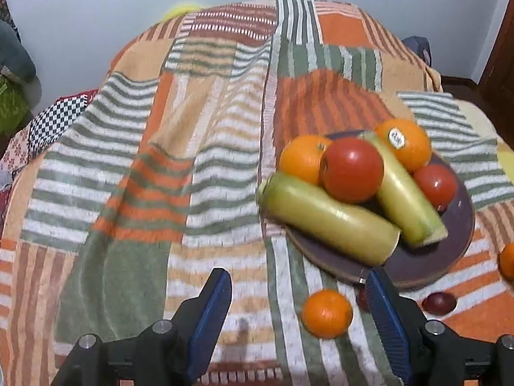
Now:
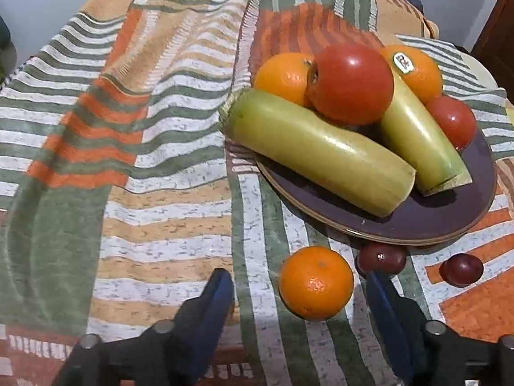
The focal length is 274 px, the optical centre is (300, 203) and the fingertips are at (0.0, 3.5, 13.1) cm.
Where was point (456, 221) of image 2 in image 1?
[436, 266]
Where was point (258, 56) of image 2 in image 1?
[280, 131]
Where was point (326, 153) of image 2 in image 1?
[333, 223]
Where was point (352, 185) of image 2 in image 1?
[353, 246]
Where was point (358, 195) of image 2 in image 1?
[357, 252]
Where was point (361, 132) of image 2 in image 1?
[360, 204]
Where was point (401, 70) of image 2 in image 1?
[395, 146]
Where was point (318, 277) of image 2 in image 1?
[327, 310]
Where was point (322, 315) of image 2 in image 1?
[331, 335]
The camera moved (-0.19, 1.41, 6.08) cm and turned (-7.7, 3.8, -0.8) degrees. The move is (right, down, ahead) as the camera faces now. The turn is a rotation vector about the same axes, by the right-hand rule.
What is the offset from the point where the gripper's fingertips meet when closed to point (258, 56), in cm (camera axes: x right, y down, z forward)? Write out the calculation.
Match in image 1: (280, 131)
Lens distortion: too large to triangulate
Depth by eye ≈ 22.1 cm
Right of the camera ≈ -3.8 cm
Down from the camera ≈ -13.2 cm
Offset = (right, down, depth) - fingertips = (-3.8, -13.2, 22.1) - (0.0, 3.5, 13.1) = (-3.8, -16.7, 9.0) cm
Between the fingers? no
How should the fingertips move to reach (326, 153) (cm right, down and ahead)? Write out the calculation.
Match in image 1: (333, 223)
Lens distortion: small
With the camera's turn undone = (333, 223) rotated by (7.7, -3.8, 0.8) degrees = (315, 186)
Disparity in y = 186 - 153 = 33 px
Pixels from centre = 186 - 203 = -17 px
Depth = (focal length * move down - pixels from centre * move ahead) / disparity = (274 * 1.41 - (-17) * 6.08) / 33 = (386.34 - (-103.36)) / 33 = 489.7 / 33 = 14.8 cm
Right of the camera = (x - centre x) * depth / focal length = (326 - 300) * 14.8 / 274 = 1.4 cm
Down from the camera = (y - centre y) * depth / focal length = (153 - 203) * 14.8 / 274 = -2.7 cm
Offset = (right, down, depth) - fingertips = (1.4, -2.7, 14.8) - (0.0, 3.5, 13.1) = (1.4, -6.2, 1.7) cm
Between the fingers? no
